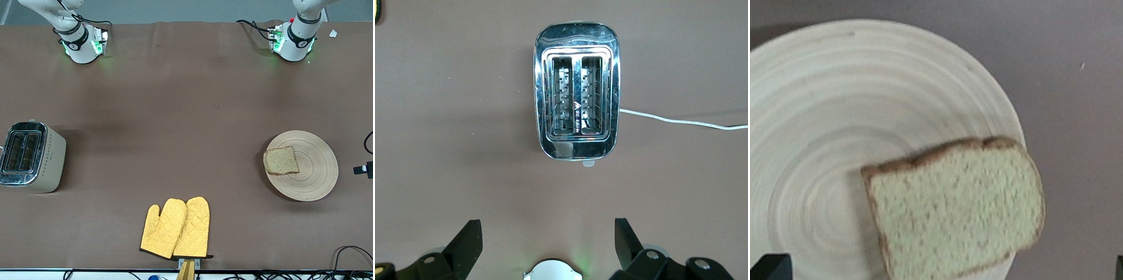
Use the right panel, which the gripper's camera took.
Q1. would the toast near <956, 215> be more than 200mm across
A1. No

